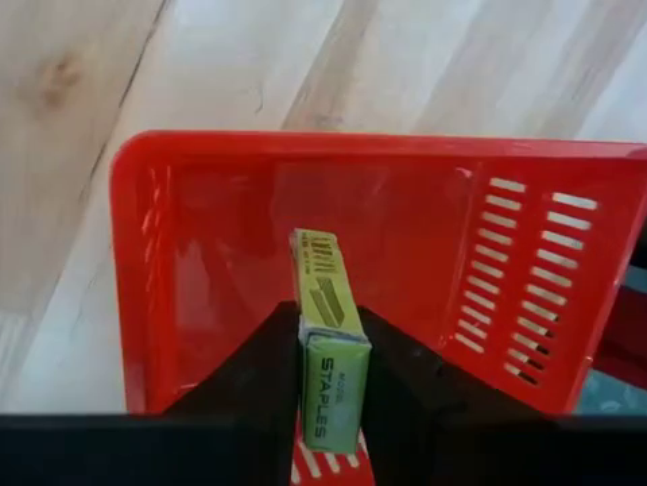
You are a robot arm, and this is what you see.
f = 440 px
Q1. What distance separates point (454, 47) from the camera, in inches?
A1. 8.5in.

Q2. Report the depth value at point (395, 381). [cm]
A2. 7.2cm.

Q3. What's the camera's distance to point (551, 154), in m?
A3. 0.144m.

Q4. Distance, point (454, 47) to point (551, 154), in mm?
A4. 98mm.

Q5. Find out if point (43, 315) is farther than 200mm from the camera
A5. No.

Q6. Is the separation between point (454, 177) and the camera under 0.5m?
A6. Yes.

